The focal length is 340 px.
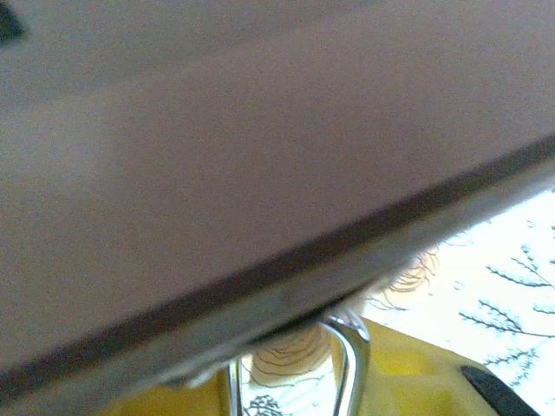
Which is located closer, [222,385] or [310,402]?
[222,385]

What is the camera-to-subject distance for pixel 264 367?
0.326ft

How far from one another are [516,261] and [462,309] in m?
0.028

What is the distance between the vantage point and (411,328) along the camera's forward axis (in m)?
0.109

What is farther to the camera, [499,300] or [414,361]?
[499,300]

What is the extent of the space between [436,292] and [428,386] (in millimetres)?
59

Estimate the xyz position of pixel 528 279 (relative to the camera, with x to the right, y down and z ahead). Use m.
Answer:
(0.088, 0.025, 0.119)

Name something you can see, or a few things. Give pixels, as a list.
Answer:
- pink box [261,156]

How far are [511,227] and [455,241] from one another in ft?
0.077

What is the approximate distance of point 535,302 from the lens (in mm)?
118

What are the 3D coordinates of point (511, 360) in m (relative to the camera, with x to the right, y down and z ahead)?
(0.078, 0.052, 0.114)

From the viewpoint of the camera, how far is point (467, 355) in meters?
0.111

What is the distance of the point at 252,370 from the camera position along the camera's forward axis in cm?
9.9

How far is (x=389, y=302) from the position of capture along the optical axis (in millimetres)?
109

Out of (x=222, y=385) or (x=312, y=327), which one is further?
(x=312, y=327)

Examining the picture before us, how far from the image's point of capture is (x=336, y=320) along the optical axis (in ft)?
0.285

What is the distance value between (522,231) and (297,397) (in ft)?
0.319

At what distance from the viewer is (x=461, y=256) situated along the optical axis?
115 millimetres
